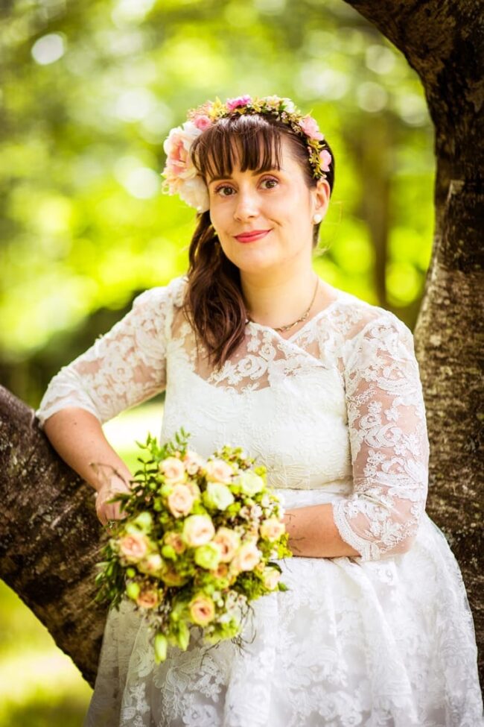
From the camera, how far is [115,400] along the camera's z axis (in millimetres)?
3039

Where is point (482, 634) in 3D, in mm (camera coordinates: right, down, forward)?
(838, 946, 2891)

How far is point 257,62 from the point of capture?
25.6 ft

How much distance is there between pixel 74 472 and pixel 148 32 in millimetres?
6285

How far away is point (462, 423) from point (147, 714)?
1.49 metres

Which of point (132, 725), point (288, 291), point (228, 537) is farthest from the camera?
point (288, 291)

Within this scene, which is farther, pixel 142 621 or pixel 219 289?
pixel 219 289

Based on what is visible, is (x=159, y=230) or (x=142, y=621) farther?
(x=159, y=230)

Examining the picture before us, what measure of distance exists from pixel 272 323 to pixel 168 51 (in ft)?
19.6

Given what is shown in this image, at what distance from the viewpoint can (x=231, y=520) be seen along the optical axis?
208 centimetres

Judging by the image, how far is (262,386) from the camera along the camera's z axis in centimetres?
277

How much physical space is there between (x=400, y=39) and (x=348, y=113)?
16.8 feet

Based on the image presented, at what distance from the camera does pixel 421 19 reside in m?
2.81

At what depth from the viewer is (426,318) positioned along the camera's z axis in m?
3.26

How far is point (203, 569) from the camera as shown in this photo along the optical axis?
1.99 metres

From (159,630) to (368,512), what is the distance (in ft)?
2.44

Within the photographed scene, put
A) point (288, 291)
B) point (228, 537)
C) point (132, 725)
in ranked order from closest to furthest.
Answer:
point (228, 537)
point (132, 725)
point (288, 291)

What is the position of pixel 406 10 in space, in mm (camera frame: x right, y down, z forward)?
(556, -1195, 2805)

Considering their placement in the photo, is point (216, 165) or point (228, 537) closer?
point (228, 537)

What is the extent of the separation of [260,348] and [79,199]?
6.65 m

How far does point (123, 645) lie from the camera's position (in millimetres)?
2691

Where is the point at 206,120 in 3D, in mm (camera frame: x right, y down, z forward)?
(-123, -845, 2883)

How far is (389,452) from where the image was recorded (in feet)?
8.13
